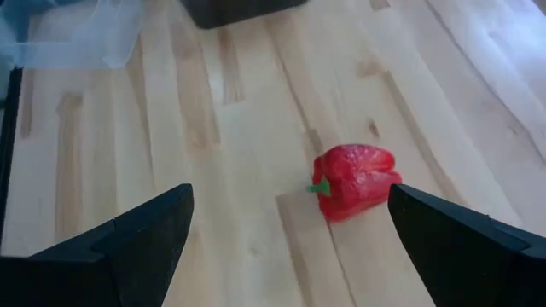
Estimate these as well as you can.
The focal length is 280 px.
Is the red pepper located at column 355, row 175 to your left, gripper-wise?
No.

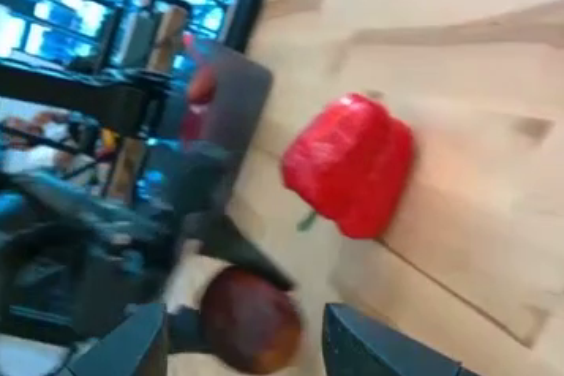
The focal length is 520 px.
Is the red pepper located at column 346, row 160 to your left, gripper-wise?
No.

